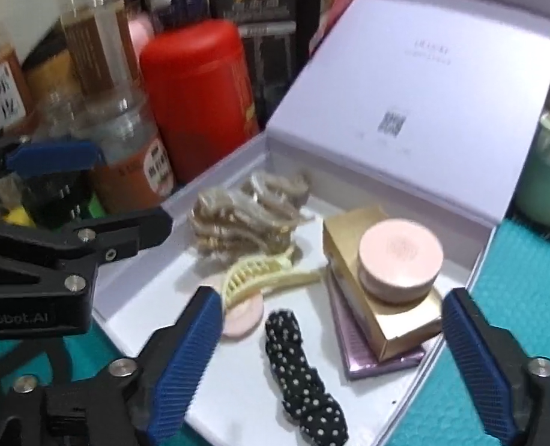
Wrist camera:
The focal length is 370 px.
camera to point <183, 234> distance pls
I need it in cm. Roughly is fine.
Roughly 31 centimetres.
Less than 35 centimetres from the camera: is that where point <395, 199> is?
Yes.
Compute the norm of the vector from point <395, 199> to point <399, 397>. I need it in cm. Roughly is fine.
It comes to 15 centimetres.
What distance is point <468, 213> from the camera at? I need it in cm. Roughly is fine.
Point <468, 213> sits about 24 centimetres away.
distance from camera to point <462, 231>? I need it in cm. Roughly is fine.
About 25 centimetres from the camera.
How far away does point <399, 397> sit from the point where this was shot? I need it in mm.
Roughly 212 millimetres.
